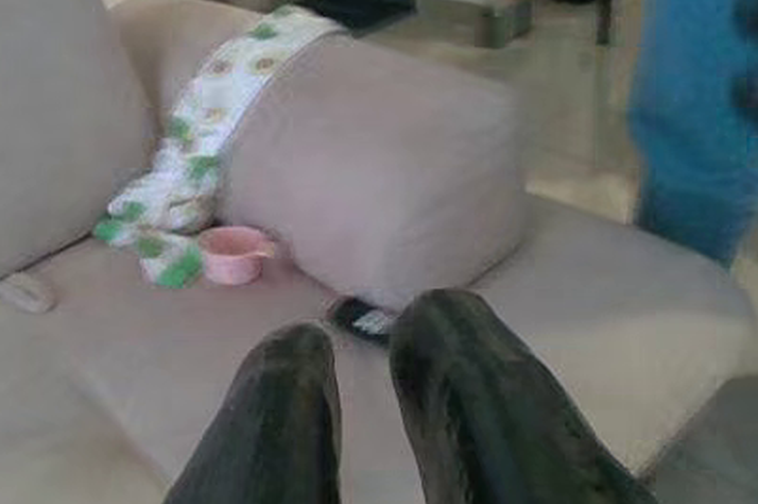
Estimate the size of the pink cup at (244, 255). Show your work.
Real size ≈ 7.7 cm
Edge pixels: (203, 255), (273, 255)
Size in the image = 273 - 203 = 70 px
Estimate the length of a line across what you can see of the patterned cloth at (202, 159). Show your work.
Real size ≈ 38.0 cm
Edge pixels: (142, 258), (296, 7)
Size in the image = sqrt((296 - 142)^2 + (258 - 7)^2) = 294 px
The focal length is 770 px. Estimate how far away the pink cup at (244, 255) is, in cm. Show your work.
Distance from the camera = focal length * real size / size in the image = 770 * 7.7 / 70 = 84.7 cm
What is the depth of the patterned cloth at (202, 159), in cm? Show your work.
Distance from the camera = focal length * real size / size in the image = 770 * 38.0 / 294 = 99.5 cm
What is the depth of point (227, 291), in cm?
84.7
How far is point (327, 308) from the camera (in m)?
0.806
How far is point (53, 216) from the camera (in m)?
0.949
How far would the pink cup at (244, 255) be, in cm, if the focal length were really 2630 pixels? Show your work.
Distance from the camera = focal length * real size / size in the image = 2630 * 7.7 / 70 = 289.3 cm
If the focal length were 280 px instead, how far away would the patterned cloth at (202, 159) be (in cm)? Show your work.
Distance from the camera = focal length * real size / size in the image = 280 * 38.0 / 294 = 36.2 cm
